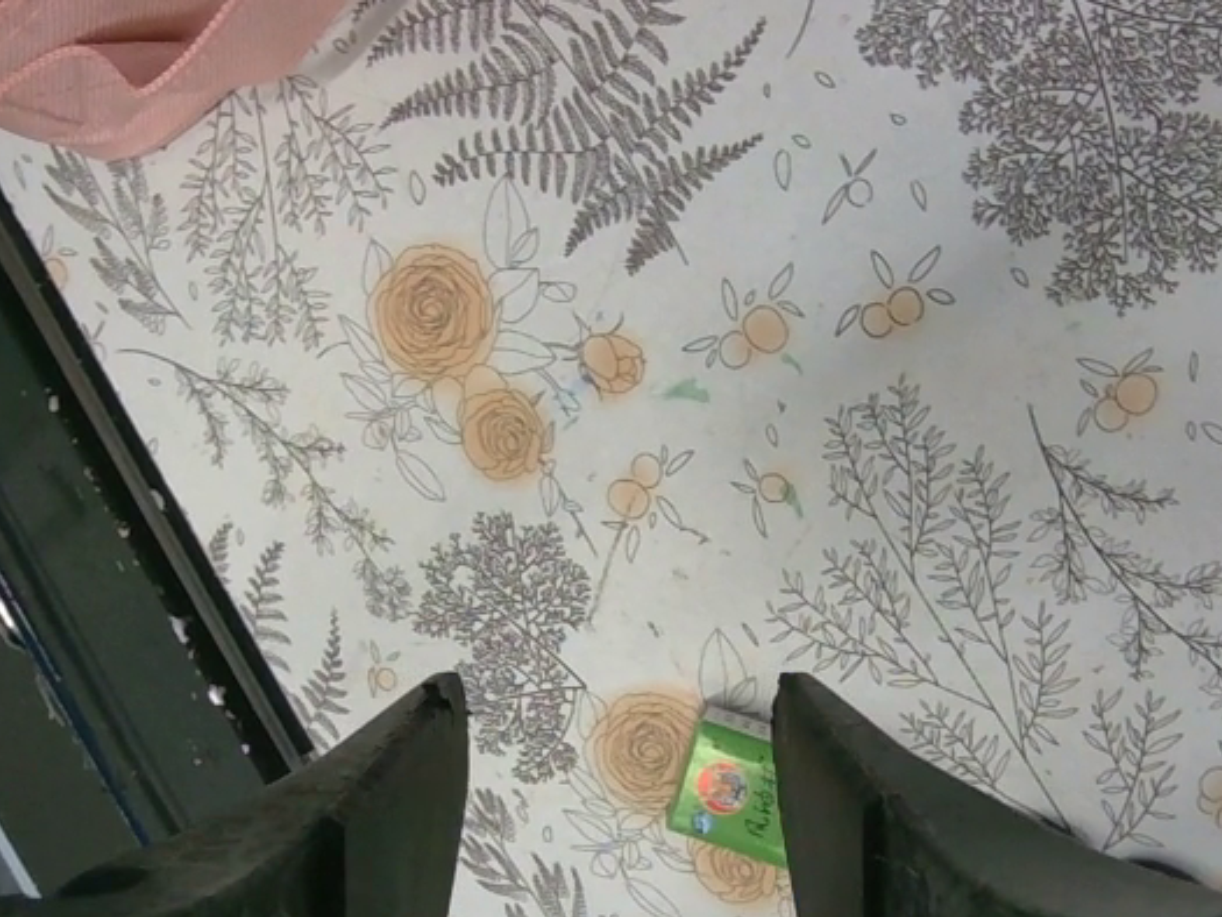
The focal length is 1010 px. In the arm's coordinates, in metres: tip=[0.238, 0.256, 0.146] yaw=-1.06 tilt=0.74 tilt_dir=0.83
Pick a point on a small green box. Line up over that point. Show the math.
Small green box: pixel (727, 797)
Where the gripper would land: (765, 546)
Offset right in the picture ~ -0.006 m
Offset up in the picture ~ -0.069 m
Picture right, in the arm's axes = (cos(yaw), sin(yaw)) = (cos(-1.06), sin(-1.06)) = (0.489, -0.872)
Picture up, in the arm's axes = (-sin(yaw), cos(yaw)) = (0.872, 0.489)
Move = offset right * picture right + offset up * picture up = -0.006 * (0.489, -0.872) + (-0.069) * (0.872, 0.489) = (-0.063, -0.029) m
New position = tip + move = (0.238, 0.256) + (-0.063, -0.029) = (0.175, 0.227) m
Length of the move = sqrt((-0.063)**2 + (-0.029)**2) = 0.069 m
Lined up before the move (within 0.02 m)? 0.069 >= 0.02, so no
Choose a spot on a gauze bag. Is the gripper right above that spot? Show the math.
Gauze bag: pixel (89, 75)
Where the gripper would land: (765, 546)
Offset right in the picture ~ -0.162 m
Offset up in the picture ~ 0.124 m
Picture right, in the arm's axes = (cos(yaw), sin(yaw)) = (cos(-1.06), sin(-1.06)) = (0.489, -0.872)
Picture up, in the arm's axes = (-sin(yaw), cos(yaw)) = (0.872, 0.489)
Move = offset right * picture right + offset up * picture up = -0.162 * (0.489, -0.872) + 0.124 * (0.872, 0.489) = (0.029, 0.202) m
New position = tip + move = (0.238, 0.256) + (0.029, 0.202) = (0.267, 0.458) m
Length of the move = sqrt(0.029**2 + 0.202**2) = 0.204 m
Lined up (within 0.02 m)? 0.204 >= 0.02, so no
